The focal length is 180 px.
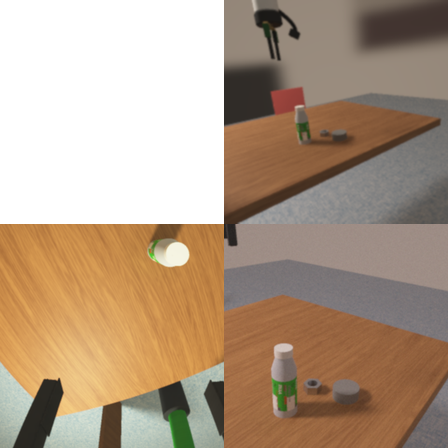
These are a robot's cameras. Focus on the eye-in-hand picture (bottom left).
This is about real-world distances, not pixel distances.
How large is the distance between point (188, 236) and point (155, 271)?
0.099 metres

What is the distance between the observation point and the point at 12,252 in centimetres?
31.2

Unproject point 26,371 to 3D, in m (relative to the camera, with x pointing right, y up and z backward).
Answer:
(-0.247, -0.102, -0.469)

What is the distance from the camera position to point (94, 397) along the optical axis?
0.501m

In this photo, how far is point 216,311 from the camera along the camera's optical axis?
35.1 cm

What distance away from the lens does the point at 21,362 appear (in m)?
0.454

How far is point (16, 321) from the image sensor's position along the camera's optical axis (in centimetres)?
39.2

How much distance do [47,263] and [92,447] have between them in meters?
2.791

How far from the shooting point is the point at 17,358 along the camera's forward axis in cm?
44.9

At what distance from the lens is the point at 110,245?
0.997 feet

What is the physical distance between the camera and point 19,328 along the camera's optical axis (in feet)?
1.314

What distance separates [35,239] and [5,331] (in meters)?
0.246

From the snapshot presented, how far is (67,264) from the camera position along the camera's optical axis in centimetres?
32.5

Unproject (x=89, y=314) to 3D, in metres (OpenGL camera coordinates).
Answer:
(-0.048, 0.045, -0.375)

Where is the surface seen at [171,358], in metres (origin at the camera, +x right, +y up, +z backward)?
(0.147, -0.055, -0.418)
